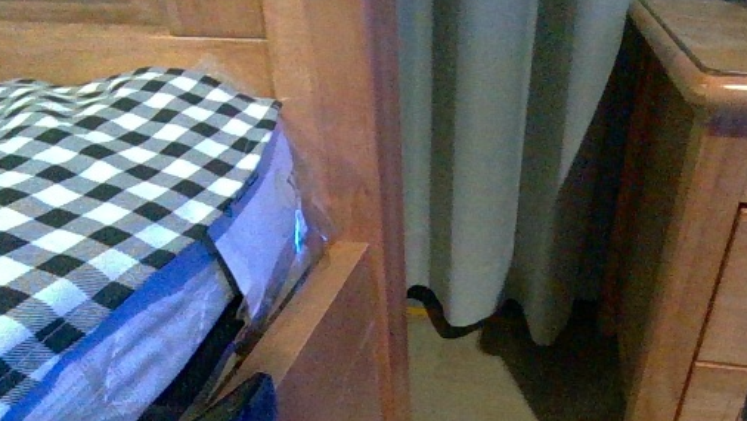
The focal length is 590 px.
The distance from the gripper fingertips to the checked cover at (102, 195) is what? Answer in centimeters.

20.0 cm

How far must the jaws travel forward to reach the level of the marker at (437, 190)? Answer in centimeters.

No marker in view, so I can't say.

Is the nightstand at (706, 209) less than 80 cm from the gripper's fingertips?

yes

